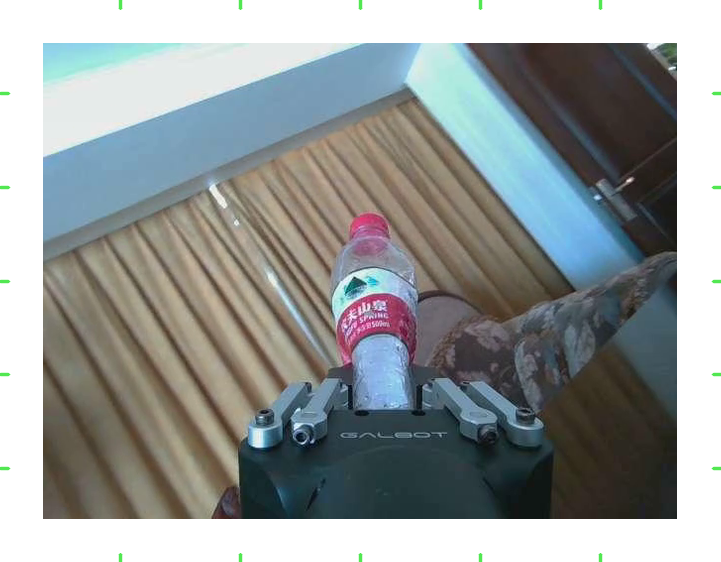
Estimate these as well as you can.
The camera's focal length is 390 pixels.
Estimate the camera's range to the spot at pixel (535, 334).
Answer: About 144 centimeters.
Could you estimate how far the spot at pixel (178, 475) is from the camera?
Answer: About 187 centimeters.
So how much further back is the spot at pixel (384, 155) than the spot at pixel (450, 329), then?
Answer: About 105 centimeters.
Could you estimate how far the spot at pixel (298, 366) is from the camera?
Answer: About 215 centimeters.
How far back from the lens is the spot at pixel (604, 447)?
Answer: About 250 centimeters.
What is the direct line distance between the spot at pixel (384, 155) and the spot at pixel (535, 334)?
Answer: About 183 centimeters.
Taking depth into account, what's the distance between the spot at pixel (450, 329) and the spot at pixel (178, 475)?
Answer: About 148 centimeters.
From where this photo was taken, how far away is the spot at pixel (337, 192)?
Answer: About 262 centimeters.
